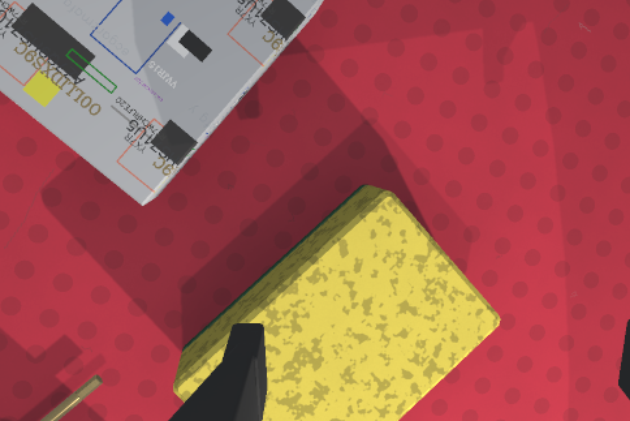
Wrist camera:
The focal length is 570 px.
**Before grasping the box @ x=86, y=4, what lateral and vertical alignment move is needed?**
113 millimeters left; 86 millimeters up

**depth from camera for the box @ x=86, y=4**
195 millimeters

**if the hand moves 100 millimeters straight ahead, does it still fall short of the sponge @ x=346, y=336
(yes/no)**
No

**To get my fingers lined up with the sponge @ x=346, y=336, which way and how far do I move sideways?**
22 millimeters left

